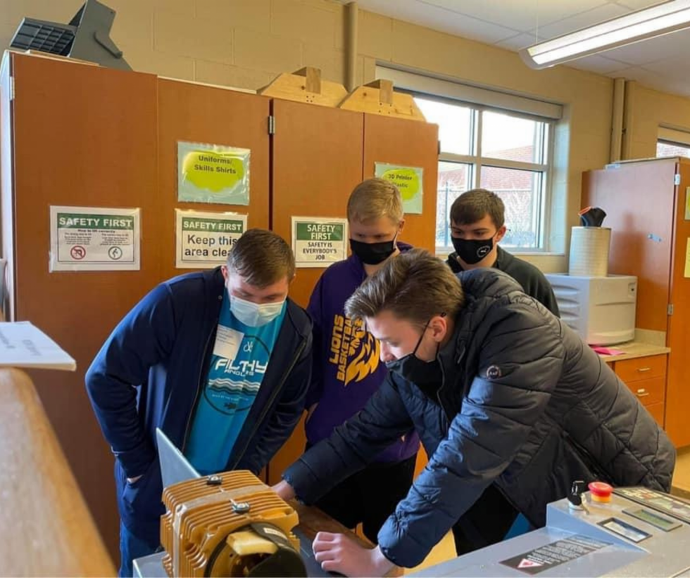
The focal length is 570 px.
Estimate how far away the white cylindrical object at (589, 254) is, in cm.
384.4
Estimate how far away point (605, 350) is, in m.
3.686
